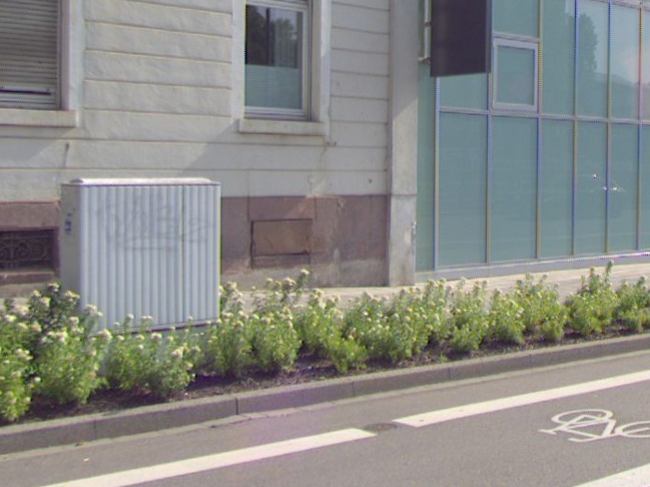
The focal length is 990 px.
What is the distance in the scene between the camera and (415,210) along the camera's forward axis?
1382 centimetres

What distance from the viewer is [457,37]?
13499 mm

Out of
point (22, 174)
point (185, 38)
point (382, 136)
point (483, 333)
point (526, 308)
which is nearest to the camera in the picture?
point (483, 333)

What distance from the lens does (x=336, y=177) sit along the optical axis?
13107mm

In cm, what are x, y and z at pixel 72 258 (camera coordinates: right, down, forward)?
(-183, 10, 742)

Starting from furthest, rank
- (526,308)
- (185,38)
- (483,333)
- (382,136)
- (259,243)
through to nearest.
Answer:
(382,136), (259,243), (185,38), (526,308), (483,333)

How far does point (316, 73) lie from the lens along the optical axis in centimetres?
1288

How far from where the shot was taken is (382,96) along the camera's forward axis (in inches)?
529

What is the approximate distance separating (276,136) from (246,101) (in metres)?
0.56

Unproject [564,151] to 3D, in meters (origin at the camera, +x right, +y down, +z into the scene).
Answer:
(3.99, -1.48, 16.14)

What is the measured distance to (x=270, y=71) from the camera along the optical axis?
12.7 metres

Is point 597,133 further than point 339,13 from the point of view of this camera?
Yes

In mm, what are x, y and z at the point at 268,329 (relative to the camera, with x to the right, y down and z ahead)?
(-419, 628, 7680)

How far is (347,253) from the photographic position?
13256 mm

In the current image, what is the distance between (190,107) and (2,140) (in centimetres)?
220

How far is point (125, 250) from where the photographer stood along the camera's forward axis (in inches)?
293

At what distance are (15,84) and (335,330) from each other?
4.49m

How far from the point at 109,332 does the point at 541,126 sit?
10548mm

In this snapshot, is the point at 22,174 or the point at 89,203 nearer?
the point at 89,203

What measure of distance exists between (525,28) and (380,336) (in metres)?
8.64

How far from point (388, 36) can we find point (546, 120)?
3.76 m

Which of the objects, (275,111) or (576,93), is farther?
(576,93)

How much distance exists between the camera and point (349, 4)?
13026 millimetres
